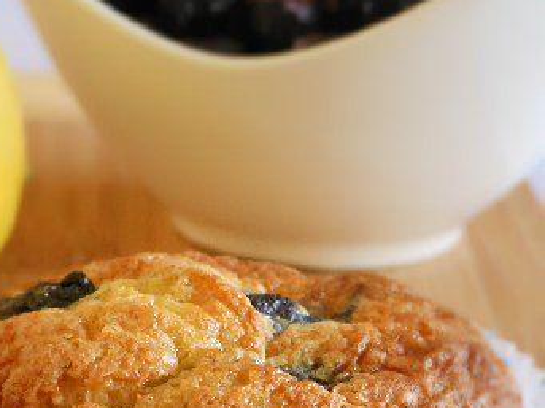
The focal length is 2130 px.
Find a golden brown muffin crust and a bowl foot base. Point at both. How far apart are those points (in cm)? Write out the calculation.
Golden brown muffin crust: pixel (207, 391), depth ≈ 23.2 cm
Bowl foot base: pixel (318, 248), depth ≈ 33.9 cm
Gap across the image ≈ 2.8 cm
Depth gap = 33.9 − 23.2 = 10.7 cm
Total distance = √(gap across the image² + depth gap²) = √(2.8² + 10.7²) = 11.1 cm
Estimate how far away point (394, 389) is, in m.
0.238
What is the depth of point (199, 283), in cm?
24.9
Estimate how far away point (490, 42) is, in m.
0.302
